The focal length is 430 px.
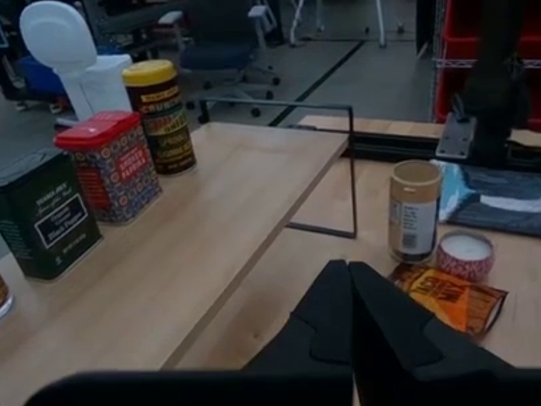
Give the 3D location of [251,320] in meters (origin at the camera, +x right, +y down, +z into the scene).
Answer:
(-0.020, 0.126, 0.464)

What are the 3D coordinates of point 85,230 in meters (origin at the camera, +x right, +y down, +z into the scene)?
(-0.144, 0.021, 0.351)

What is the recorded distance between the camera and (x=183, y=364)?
42.9 cm

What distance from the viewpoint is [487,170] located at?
2.098 ft

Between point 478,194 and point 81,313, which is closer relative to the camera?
point 81,313

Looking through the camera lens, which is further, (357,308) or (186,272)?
(186,272)

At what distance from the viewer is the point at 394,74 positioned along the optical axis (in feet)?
11.644

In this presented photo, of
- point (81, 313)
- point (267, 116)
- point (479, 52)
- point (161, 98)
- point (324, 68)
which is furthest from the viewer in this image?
point (324, 68)

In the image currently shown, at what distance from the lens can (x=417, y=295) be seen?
446 mm

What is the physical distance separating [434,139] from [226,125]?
0.390m

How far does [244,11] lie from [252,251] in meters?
3.010

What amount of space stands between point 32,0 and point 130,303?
3642mm

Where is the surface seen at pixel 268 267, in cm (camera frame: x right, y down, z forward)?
(-0.1, 8.0, 53.6)

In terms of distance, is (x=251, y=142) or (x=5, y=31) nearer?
(x=251, y=142)

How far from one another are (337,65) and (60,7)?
7.855ft

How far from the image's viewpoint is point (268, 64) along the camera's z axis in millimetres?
4125

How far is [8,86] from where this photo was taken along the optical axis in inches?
138.80

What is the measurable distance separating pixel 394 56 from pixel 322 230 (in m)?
3.893

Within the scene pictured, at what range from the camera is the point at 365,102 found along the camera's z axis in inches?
121.44

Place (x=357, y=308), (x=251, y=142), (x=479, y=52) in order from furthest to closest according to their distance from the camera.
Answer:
(x=479, y=52) → (x=251, y=142) → (x=357, y=308)

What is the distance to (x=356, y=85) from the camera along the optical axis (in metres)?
3.428

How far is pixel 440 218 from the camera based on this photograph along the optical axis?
560mm

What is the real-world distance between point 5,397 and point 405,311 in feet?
0.851
